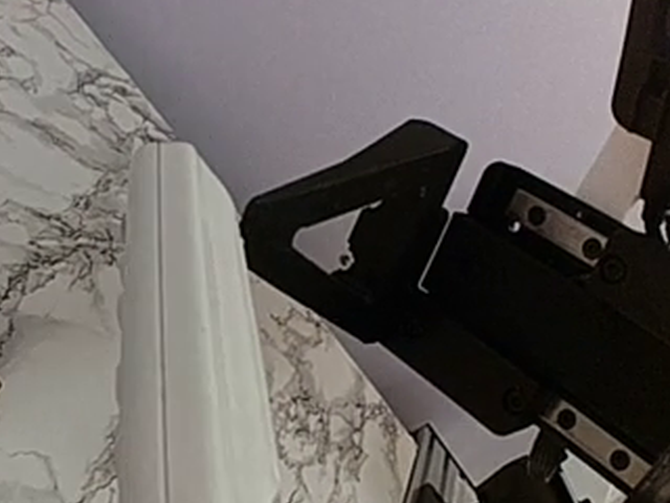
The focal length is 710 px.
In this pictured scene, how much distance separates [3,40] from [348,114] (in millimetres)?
346

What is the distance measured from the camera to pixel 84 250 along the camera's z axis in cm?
45.5

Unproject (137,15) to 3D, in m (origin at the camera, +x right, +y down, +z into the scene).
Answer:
(-0.216, -0.268, 0.746)

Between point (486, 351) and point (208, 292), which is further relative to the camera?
point (486, 351)

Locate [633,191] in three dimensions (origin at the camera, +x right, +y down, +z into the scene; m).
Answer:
(0.084, -0.017, 0.187)

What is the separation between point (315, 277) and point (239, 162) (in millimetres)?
593

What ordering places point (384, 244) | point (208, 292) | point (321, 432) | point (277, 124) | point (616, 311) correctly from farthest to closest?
point (277, 124) > point (321, 432) > point (384, 244) > point (616, 311) > point (208, 292)

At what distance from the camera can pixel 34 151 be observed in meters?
0.478

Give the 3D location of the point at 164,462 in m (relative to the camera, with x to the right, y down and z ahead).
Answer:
(-0.020, 0.026, 0.081)

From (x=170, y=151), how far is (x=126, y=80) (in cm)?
61.5

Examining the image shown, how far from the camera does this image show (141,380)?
3.62 inches

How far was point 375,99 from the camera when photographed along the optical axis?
709mm

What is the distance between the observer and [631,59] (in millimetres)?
168

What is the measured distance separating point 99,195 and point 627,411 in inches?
16.99

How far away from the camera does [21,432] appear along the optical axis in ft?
1.029

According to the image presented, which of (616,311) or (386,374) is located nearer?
(616,311)

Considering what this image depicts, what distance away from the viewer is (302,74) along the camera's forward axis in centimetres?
72.1

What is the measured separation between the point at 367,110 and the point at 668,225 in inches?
21.80

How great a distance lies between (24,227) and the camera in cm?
41.6

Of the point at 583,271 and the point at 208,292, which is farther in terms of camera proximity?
the point at 583,271

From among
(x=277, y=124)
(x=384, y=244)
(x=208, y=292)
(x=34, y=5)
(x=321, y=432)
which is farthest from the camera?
(x=277, y=124)

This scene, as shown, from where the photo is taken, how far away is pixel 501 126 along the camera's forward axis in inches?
27.09

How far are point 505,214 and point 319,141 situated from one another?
537 millimetres
